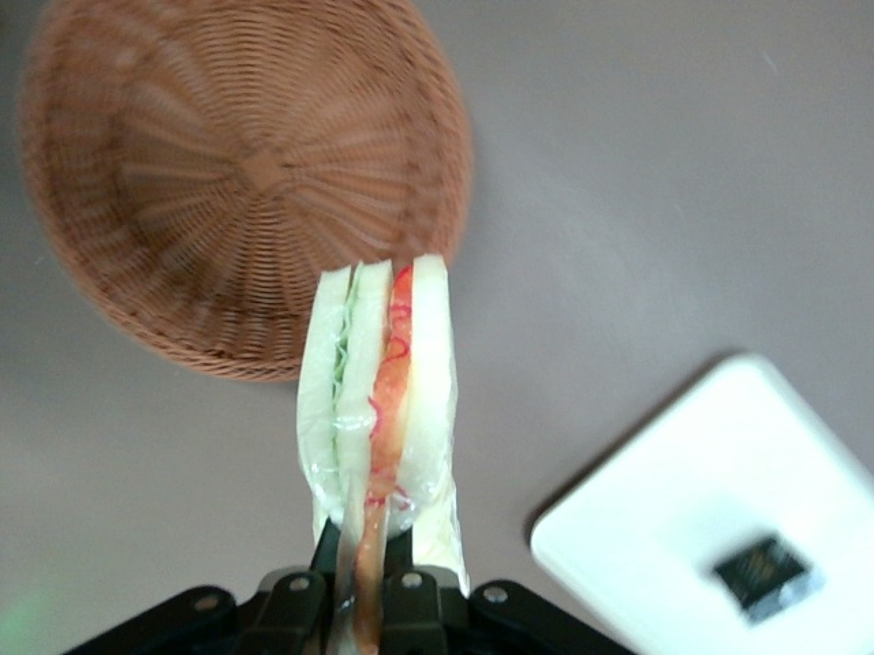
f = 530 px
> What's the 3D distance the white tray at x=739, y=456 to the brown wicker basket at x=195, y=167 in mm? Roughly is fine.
Approx. 518 millimetres.
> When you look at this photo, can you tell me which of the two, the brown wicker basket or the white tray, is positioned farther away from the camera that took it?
The white tray.
